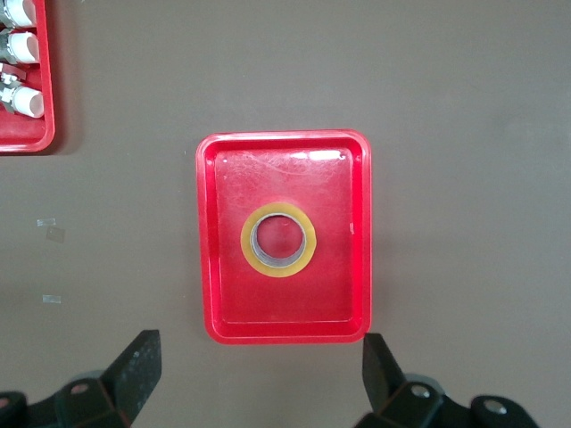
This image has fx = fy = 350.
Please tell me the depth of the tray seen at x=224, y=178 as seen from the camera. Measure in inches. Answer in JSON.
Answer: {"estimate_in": 21.9}
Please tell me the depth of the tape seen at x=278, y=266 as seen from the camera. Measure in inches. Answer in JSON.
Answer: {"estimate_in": 20.6}
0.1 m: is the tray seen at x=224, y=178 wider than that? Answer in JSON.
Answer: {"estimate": true}
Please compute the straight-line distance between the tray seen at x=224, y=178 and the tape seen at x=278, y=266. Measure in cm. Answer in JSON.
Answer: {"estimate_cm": 16.5}
